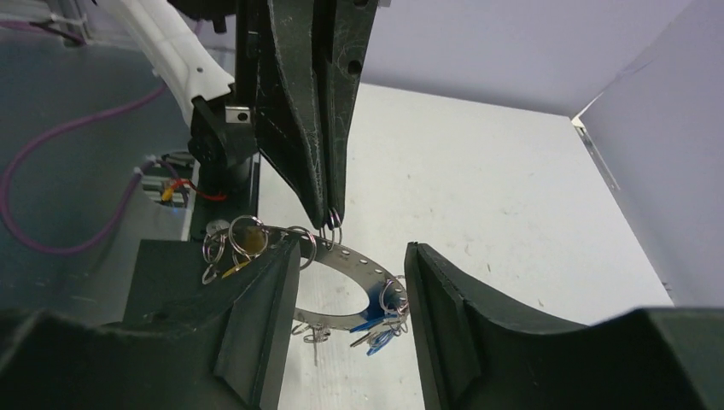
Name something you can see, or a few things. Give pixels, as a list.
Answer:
- keyring (364,266)
- yellow-headed key (248,240)

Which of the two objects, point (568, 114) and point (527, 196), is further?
point (568, 114)

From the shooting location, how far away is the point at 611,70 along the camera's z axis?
79.2 cm

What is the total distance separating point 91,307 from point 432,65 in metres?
0.675

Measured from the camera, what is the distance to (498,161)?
0.716 meters

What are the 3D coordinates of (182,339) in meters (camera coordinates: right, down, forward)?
(-0.025, 0.019, 0.052)

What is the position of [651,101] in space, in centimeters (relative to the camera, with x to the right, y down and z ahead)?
(58.6, -20.7, 73.5)

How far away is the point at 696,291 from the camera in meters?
0.645

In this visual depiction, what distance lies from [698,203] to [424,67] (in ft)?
1.808

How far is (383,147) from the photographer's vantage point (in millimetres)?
648

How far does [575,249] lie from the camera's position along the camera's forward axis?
0.640 meters

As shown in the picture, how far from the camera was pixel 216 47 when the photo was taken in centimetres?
61.0

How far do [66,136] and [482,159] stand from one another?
664 millimetres

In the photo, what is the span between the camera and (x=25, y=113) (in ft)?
1.623

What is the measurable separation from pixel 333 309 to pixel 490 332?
42.0 centimetres

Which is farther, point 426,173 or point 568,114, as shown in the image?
point 568,114

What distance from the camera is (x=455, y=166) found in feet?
2.201

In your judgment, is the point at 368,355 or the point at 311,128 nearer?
the point at 311,128
